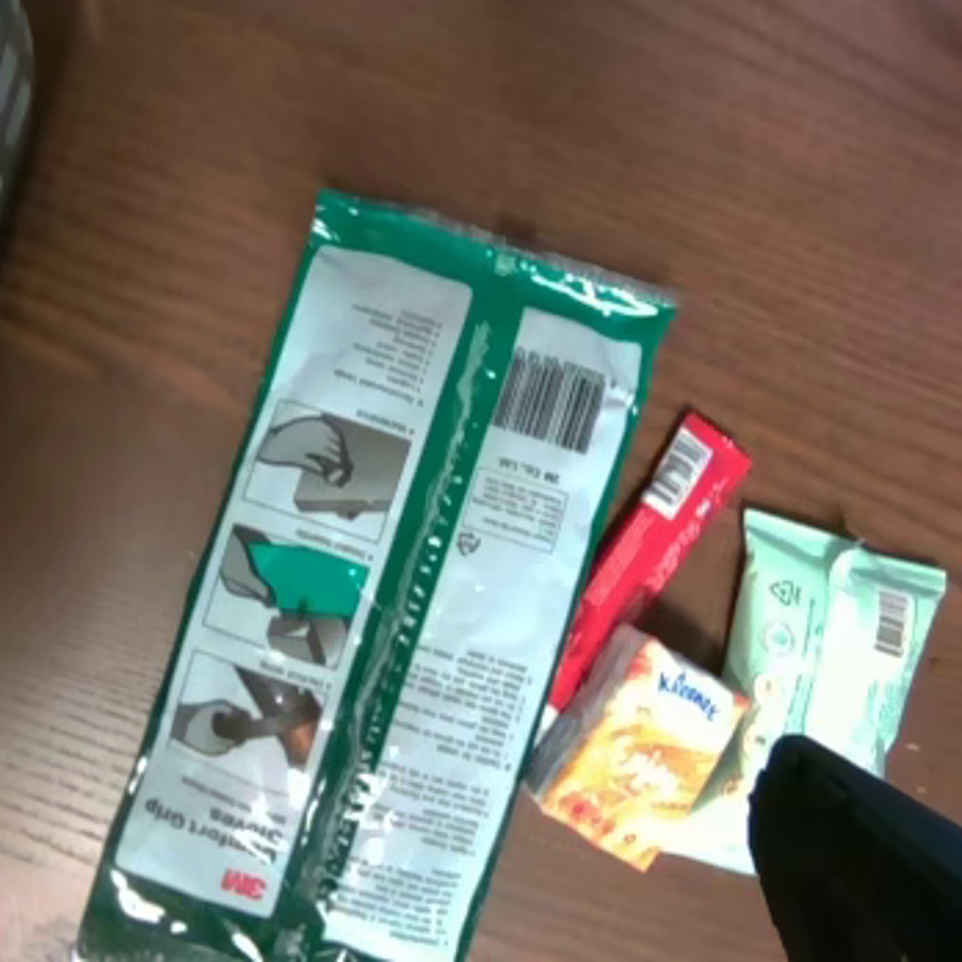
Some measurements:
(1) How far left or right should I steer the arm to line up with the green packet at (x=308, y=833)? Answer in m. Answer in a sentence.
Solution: The left-right offset of the green packet at (x=308, y=833) with respect to the end effector is 0.020 m left.
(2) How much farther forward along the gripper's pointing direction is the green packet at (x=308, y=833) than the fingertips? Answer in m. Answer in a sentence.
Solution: To be level with the green packet at (x=308, y=833), the gripper must still advance 0.158 m.
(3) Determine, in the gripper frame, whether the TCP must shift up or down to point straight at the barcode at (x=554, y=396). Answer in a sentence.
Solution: In the tool frame, pointing straight at the barcode at (x=554, y=396) requires the gripper to move down.
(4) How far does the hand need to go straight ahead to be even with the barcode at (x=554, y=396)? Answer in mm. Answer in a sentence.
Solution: Along the tool axis, the barcode at (x=554, y=396) sits beyond the tool tip by 235 mm.
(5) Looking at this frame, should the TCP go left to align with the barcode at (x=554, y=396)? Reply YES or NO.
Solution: NO
